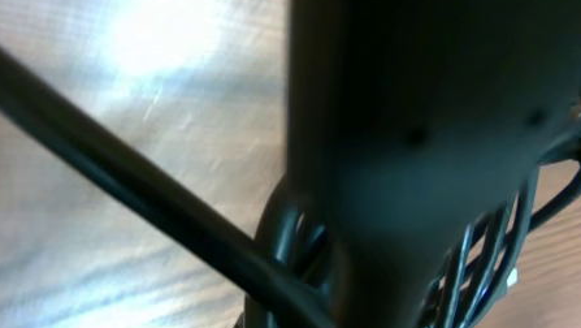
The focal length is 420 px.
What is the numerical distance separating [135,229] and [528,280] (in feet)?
1.214

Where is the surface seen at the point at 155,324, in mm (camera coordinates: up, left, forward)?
(-92, 78, 237)

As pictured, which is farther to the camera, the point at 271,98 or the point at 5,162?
the point at 271,98

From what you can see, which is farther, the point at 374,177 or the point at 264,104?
the point at 264,104

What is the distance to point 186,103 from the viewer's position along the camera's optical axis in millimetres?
228

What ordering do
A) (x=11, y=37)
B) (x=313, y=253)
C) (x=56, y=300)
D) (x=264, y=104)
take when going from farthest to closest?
(x=264, y=104), (x=56, y=300), (x=11, y=37), (x=313, y=253)

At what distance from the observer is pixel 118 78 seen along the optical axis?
0.693 feet

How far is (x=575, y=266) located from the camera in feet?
1.446

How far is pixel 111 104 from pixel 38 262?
86 mm

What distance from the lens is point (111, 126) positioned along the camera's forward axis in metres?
0.213

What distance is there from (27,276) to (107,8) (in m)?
0.136

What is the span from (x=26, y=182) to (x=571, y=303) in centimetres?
51.9

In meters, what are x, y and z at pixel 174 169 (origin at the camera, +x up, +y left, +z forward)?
(-0.003, 0.063, 0.230)

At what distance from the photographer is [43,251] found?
0.205m

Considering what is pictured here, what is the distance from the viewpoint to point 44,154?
0.656ft

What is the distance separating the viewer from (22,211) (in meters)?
0.199

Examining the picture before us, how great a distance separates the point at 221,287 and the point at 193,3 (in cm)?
16.1

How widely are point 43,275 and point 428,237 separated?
20.9 cm

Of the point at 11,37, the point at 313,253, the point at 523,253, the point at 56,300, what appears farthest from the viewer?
the point at 523,253

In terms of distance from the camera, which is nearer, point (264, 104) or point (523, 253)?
point (264, 104)

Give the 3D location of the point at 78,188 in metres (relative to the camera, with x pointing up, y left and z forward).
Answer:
(-0.012, 0.106, 0.209)

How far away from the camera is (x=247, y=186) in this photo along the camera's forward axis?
0.251 metres

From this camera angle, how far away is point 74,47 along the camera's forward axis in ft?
0.658
